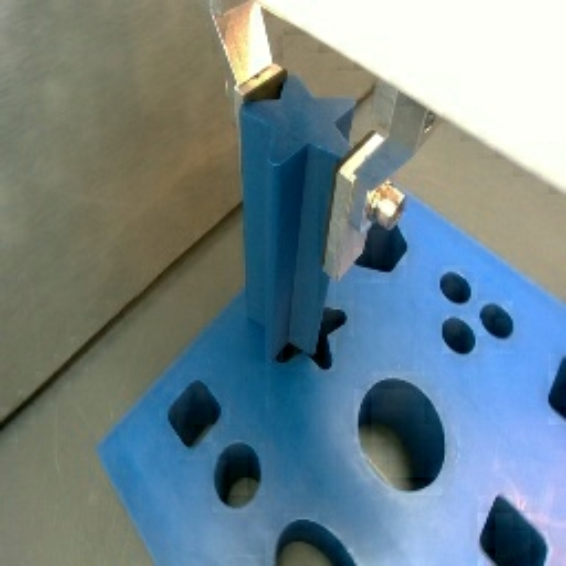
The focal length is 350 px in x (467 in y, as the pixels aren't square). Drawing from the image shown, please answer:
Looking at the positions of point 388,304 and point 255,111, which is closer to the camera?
point 255,111

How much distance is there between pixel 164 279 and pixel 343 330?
0.154 m

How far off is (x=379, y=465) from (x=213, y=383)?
106 mm

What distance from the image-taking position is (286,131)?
116mm

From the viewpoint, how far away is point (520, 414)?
0.173 m

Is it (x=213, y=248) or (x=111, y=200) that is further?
(x=213, y=248)

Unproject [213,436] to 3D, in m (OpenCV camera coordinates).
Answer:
(-0.031, 0.056, 0.170)

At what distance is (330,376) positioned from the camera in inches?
7.24

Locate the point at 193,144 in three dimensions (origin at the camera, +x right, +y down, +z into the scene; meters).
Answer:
(-0.067, -0.085, 0.279)

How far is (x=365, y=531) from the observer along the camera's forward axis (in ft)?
0.491

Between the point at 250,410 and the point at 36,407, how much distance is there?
157 mm

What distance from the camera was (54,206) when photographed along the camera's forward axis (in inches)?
8.77

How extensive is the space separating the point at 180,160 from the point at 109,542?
20.1 centimetres

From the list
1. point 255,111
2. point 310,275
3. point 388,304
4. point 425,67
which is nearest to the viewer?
point 425,67

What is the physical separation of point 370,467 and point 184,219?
0.201 meters

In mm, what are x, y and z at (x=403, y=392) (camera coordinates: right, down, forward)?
(69, 44, 187)

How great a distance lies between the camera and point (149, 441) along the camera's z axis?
0.555ft

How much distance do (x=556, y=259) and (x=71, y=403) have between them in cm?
38.5

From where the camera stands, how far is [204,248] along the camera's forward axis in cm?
29.3

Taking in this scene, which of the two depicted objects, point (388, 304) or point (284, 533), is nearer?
point (284, 533)

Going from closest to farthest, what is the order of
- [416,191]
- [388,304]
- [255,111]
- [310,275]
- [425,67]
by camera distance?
[425,67] < [255,111] < [310,275] < [388,304] < [416,191]

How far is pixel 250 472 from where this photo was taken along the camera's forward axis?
18.7 cm

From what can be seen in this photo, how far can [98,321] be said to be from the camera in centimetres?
25.0
